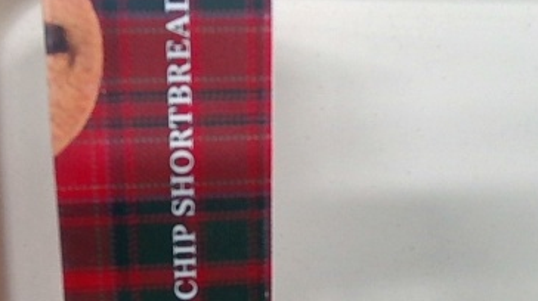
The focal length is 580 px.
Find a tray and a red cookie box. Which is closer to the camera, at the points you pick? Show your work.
Tray: pixel (466, 222), depth ≈ 19.6 cm
Red cookie box: pixel (166, 251), depth ≈ 11.8 cm
Compare the depths: 11.8 < 19.6
Closer: red cookie box
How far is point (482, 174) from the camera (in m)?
0.193
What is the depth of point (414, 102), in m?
0.187
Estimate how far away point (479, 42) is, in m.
0.185
